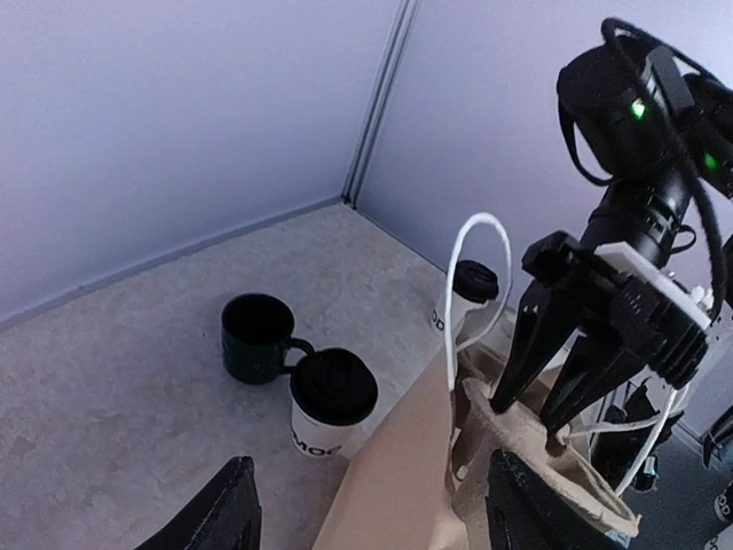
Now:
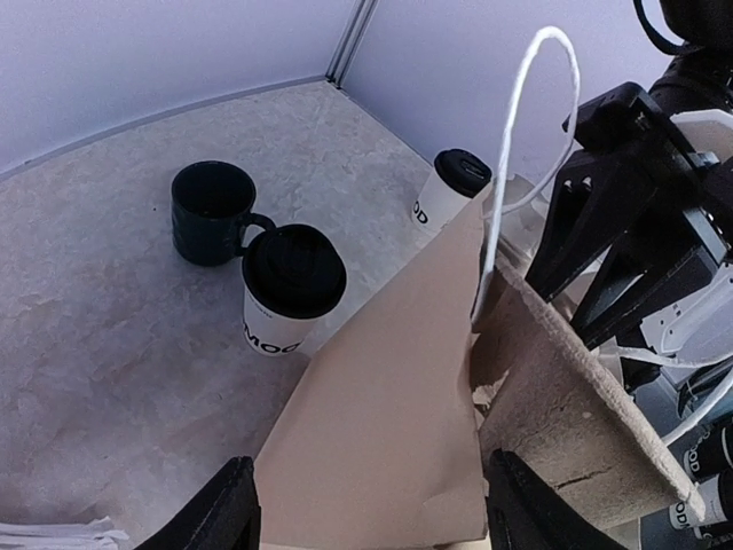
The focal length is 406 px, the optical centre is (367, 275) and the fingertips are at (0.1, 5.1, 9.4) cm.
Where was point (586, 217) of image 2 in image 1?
[534, 336]
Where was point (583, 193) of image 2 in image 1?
[534, 316]
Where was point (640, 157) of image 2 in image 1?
[569, 289]
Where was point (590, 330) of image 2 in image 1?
[553, 417]
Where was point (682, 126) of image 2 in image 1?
[603, 256]
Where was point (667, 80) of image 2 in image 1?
[598, 211]
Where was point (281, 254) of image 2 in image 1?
[322, 374]
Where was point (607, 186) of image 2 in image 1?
[545, 313]
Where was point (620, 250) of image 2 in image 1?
[578, 352]
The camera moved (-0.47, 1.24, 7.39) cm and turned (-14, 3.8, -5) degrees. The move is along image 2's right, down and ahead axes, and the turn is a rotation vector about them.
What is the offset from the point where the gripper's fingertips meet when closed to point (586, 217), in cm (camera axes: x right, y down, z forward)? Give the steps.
Same point in image 1: (534, 336)
Lens distortion: too large to triangulate
Estimated depth ≈ 14.1 cm
Right of the camera ≈ 8.5 cm
Down from the camera ≈ -2.3 cm
From the fingertips = (right, down, depth) - fingertips = (8.5, -2.3, 14.1) - (0.1, 5.1, 9.4) = (8.4, -7.4, 4.7) cm
Between the fingers? no
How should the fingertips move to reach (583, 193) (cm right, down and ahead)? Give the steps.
Same point in image 1: (534, 316)
Lens distortion: too large to triangulate
Estimated depth ≈ 16.3 cm
Right of the camera ≈ 9.8 cm
Down from the camera ≈ -3.7 cm
From the fingertips = (right, down, depth) - fingertips = (9.8, -3.7, 16.3) - (0.1, 5.1, 9.4) = (9.7, -8.8, 6.9) cm
Between the fingers? no
